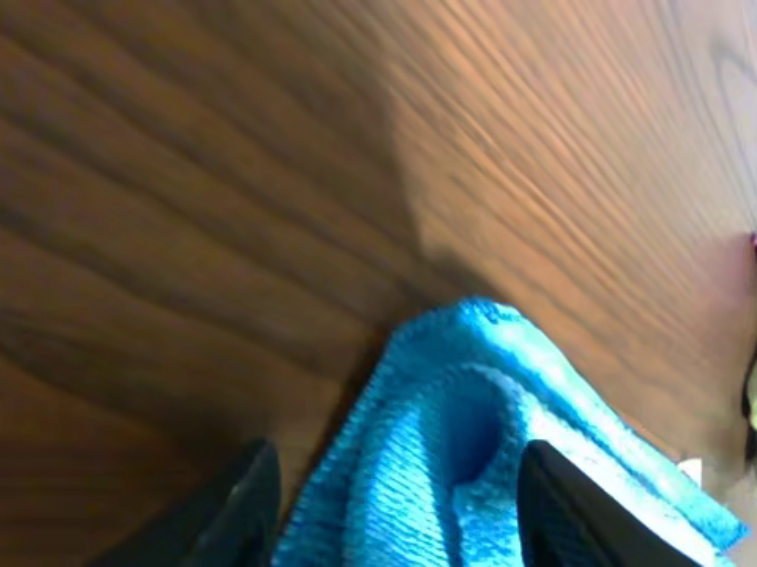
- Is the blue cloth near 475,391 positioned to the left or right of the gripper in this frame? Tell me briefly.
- Relative to the gripper, the blue cloth near 475,391 is on the right.
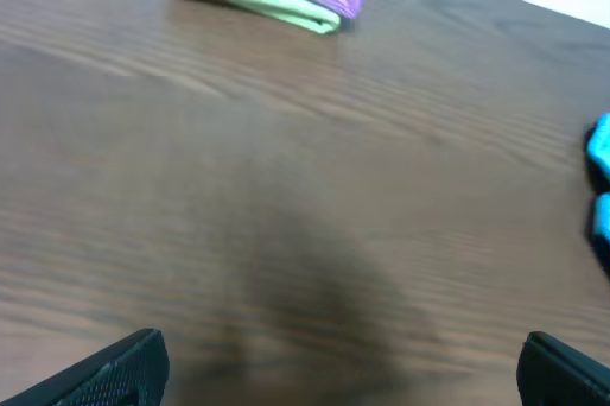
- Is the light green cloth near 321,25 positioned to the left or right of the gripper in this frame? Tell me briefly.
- Relative to the gripper, the light green cloth near 321,25 is on the left.
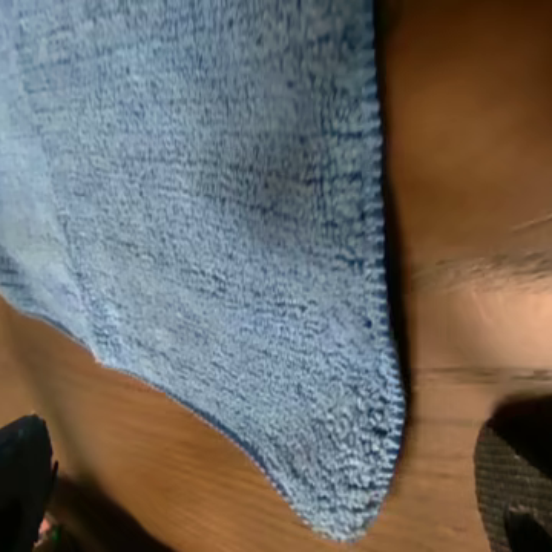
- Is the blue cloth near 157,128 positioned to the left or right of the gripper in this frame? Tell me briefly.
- Relative to the gripper, the blue cloth near 157,128 is on the left.
